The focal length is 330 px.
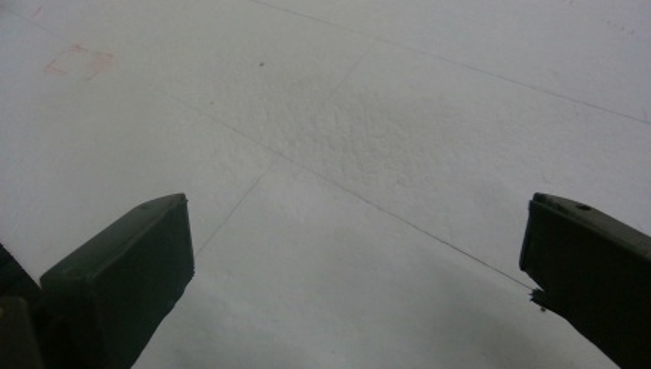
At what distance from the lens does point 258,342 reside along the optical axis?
12.5 centimetres

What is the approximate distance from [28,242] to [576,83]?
276 millimetres

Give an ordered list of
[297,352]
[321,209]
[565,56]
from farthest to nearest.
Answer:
[565,56] > [321,209] > [297,352]

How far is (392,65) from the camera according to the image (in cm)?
18.4

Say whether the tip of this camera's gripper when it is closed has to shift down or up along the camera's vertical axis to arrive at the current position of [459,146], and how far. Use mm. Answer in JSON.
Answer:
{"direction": "up", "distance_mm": 24}

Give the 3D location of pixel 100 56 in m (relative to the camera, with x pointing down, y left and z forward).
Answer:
(-0.086, 0.152, 0.224)

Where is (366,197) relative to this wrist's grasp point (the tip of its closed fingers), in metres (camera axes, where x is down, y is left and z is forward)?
(-0.001, -0.009, 0.035)

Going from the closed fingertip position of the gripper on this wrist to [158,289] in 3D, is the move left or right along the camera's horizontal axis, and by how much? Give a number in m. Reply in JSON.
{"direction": "left", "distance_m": 0.046}

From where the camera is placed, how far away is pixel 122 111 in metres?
0.20

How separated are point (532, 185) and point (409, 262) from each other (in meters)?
0.06

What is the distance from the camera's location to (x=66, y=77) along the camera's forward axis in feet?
0.71

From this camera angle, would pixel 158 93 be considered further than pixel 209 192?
Yes

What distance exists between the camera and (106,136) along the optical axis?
0.19m

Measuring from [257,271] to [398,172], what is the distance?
0.246 feet

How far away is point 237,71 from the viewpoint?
7.81 inches

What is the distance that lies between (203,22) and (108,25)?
76mm

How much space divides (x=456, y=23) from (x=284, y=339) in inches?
7.48

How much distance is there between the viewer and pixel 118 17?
0.24m

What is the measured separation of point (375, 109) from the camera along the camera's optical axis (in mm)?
170

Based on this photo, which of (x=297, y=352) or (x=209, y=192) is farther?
(x=209, y=192)

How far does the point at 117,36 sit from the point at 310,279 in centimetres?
22.3

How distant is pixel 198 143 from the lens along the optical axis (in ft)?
0.57

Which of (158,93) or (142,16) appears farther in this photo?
(142,16)

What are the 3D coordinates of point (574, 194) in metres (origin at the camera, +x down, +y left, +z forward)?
(0.004, -0.102, 0.135)

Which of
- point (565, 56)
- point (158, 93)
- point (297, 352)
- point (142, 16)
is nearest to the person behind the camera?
point (297, 352)

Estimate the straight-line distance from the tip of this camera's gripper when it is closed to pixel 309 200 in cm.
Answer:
4.1

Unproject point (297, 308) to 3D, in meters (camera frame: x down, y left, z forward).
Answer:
(0.048, 0.011, 0.129)
